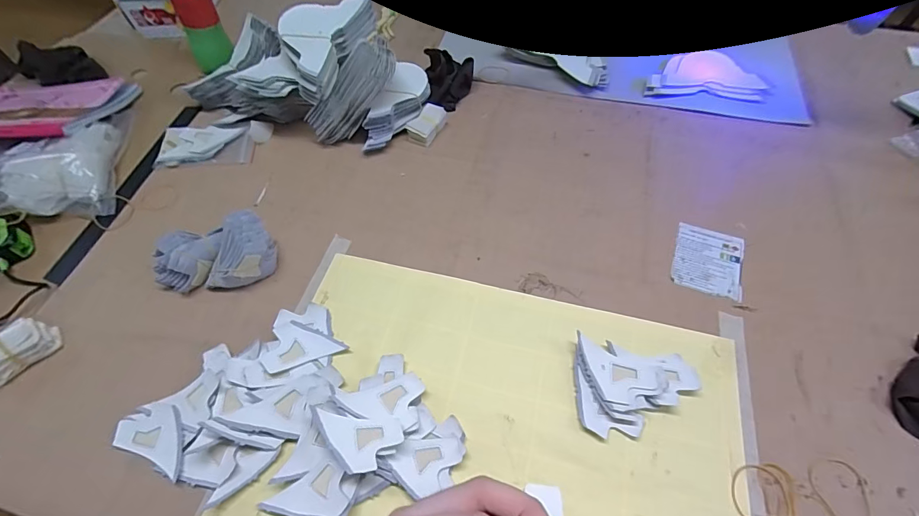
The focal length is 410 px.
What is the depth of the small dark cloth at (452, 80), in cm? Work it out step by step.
Opposite edges: (446, 50), (446, 112)
True size ≈ 9.3 cm
Size in pixels = 112 - 50 = 62 px
Distance = focal length * true size / size in pixels = 410 * 9.3 / 62 = 61.5 cm
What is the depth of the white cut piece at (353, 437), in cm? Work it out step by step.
Opposite edges: (317, 425), (404, 437)
True size ≈ 7.4 cm
Size in pixels = sqrt((404 - 317)^2 + (437 - 425)^2) = 88 px
Distance = focal length * true size / size in pixels = 410 * 7.4 / 88 = 34.5 cm
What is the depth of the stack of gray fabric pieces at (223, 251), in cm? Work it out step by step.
Opposite edges: (154, 278), (273, 238)
True size ≈ 14.1 cm
Size in pixels = sqrt((273 - 154)^2 + (278 - 238)^2) = 126 px
Distance = focal length * true size / size in pixels = 410 * 14.1 / 126 = 45.9 cm
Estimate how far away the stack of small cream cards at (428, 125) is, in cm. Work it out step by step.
Opposite edges: (443, 108), (412, 140)
True size ≈ 6.4 cm
Size in pixels = sqrt((443 - 412)^2 + (140 - 108)^2) = 45 px
Distance = focal length * true size / size in pixels = 410 * 6.4 / 45 = 58.3 cm
